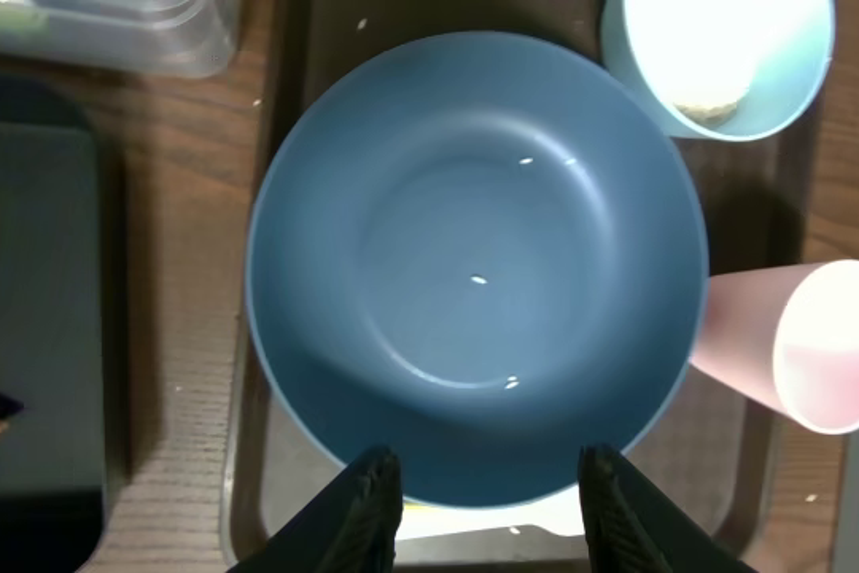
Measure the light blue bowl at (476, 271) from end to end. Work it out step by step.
Actual size: about 20.0 cm
Opposite edges: (321, 99), (629, 446)
Size in the image = sqrt((629 - 321)^2 + (446 - 99)^2) = 464 px
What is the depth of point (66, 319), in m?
0.221
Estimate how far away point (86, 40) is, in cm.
19.1
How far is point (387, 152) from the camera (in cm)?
23.9
